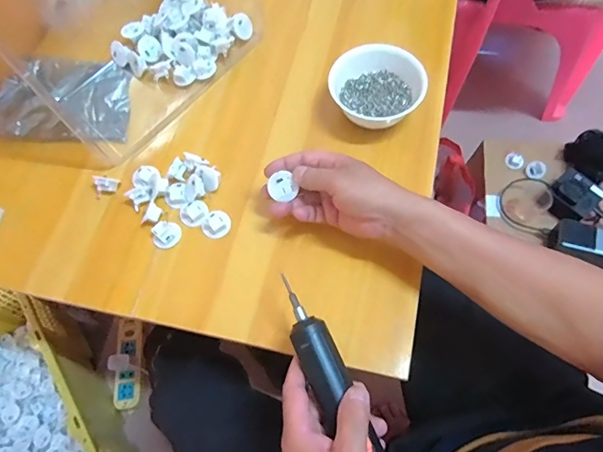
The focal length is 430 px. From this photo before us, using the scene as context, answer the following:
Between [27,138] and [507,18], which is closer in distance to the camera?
[27,138]

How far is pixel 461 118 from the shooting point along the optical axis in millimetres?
1145

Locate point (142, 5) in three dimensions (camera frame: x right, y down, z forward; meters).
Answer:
(-0.250, -0.348, 0.691)

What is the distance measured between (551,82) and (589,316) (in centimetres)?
91.6

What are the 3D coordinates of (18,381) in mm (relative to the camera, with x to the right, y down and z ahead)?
(-537, 296, 821)

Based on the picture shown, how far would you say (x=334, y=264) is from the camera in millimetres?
473

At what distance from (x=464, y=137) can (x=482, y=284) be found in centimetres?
86.8

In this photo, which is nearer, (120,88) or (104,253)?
(104,253)

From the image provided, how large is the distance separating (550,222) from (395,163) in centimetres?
39.0

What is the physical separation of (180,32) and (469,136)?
838 mm

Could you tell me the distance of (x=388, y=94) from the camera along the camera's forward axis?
0.547 m

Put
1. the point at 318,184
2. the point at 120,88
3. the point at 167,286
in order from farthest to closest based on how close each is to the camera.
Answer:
the point at 120,88, the point at 167,286, the point at 318,184

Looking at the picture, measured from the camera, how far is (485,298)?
39.1 centimetres

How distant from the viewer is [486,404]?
1.463 feet

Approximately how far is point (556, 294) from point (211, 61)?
499mm

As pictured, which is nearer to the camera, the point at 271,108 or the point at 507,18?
the point at 271,108

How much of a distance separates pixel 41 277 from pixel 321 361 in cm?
33.6

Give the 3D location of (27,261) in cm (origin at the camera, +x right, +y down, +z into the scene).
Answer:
(-31.6, 4.1, 50.1)

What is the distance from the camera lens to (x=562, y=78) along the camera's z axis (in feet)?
3.287

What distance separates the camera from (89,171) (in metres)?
0.551

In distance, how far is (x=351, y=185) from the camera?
0.408 m

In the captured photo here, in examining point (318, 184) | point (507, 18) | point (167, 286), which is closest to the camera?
point (318, 184)

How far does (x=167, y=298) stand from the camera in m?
0.467
